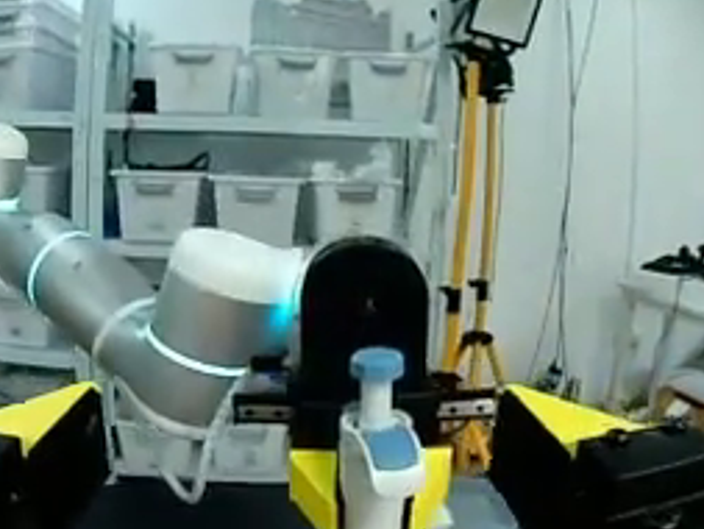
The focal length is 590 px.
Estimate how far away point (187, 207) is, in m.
1.830
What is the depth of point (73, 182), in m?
1.830
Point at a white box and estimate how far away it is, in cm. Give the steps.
Position in the image: (257, 204)
Opposite edges: (215, 204), (295, 212)
Span in pixels = √((295 − 215)² + (212 − 204)²) = 80 px
True span ≈ 25.1 cm
Depth = focal length × true span / span in pixels = 590 × 25.1 / 80 = 185.1 cm
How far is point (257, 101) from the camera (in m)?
1.938
